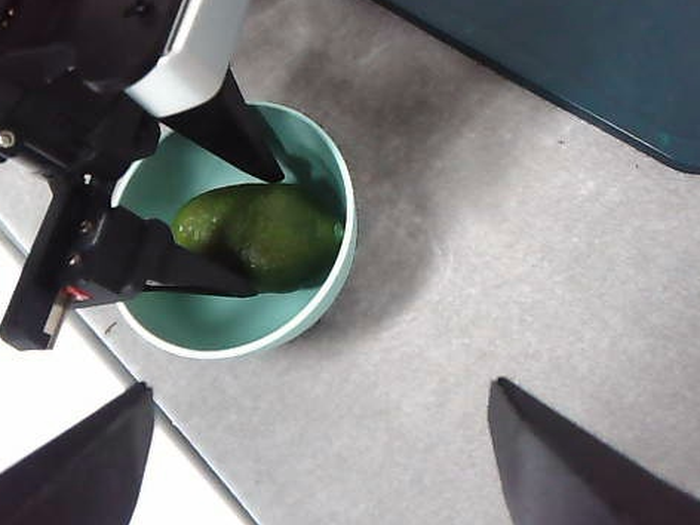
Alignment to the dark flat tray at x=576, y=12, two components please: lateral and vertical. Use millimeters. 126 mm to the right / 57 mm up
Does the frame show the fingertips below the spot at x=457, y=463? no
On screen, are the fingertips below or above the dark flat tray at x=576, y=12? below
